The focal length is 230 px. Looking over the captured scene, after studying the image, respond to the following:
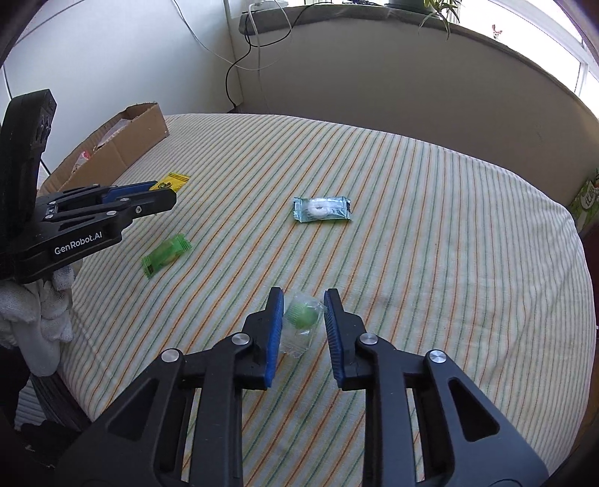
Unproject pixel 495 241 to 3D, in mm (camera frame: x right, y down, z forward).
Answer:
(173, 4, 151)

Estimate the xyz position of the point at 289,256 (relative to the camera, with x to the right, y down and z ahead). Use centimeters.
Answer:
(-0.8, 1.4, 16.6)

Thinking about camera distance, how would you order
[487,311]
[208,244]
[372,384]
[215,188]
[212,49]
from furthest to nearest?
1. [212,49]
2. [215,188]
3. [208,244]
4. [487,311]
5. [372,384]

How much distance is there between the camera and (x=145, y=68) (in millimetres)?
331

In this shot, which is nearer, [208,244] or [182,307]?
[182,307]

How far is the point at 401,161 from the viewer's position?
0.219 metres

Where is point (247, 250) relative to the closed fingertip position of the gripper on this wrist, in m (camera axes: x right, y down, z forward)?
(-0.041, -0.027, 0.043)

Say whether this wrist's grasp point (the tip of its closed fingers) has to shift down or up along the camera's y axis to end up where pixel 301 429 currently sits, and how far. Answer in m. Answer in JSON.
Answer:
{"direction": "down", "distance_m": 0.069}

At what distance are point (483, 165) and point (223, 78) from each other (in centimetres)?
70.2

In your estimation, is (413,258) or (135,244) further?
(135,244)

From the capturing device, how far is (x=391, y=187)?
0.197 metres

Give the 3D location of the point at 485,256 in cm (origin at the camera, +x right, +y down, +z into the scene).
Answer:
(15.3, 1.6, 14.4)

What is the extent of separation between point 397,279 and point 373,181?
0.328 feet

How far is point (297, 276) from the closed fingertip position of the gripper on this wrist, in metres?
0.029

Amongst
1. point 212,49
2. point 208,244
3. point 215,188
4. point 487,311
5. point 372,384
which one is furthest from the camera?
point 212,49

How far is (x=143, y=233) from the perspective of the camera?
0.630 feet

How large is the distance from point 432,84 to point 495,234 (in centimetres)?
44.5

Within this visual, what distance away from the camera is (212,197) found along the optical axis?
0.211m

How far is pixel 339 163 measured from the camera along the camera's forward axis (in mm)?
225

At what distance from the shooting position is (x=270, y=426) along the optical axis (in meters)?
0.096

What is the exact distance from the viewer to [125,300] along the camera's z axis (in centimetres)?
14.8

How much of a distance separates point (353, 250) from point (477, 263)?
0.341 ft

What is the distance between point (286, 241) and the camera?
0.570 ft

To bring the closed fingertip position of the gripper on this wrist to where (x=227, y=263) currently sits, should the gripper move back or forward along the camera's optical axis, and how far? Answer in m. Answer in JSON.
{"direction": "forward", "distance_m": 0.037}

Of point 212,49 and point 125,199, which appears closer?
point 125,199

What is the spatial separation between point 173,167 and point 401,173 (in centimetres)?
26.8

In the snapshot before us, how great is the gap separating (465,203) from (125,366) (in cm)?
32.3
